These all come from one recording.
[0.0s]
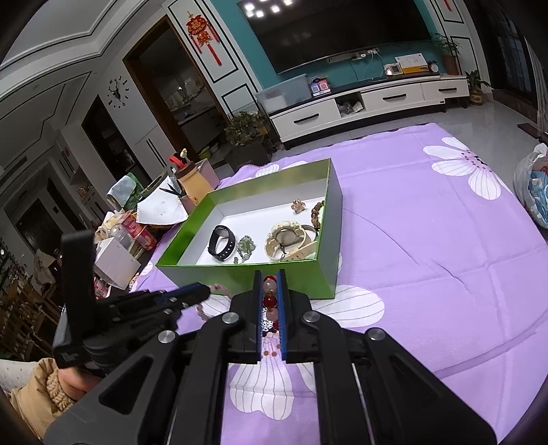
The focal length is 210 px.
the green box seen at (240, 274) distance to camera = 23.4 cm
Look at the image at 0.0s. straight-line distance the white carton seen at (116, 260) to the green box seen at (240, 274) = 44.6 cm
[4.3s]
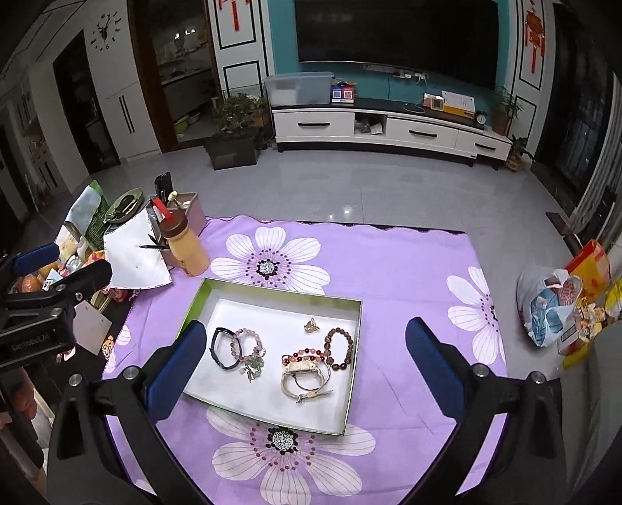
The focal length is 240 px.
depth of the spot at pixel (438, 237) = 52.7 cm
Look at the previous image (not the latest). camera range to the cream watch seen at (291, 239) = 31.0 cm
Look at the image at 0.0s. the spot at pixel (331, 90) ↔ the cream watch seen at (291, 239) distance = 182.2 cm
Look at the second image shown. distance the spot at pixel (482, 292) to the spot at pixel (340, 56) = 183.4 cm
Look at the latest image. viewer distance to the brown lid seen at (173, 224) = 40.8 cm
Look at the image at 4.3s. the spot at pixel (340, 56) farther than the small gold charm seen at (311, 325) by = 95.1 cm
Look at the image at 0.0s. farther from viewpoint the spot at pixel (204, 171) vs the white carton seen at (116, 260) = The spot at pixel (204, 171)
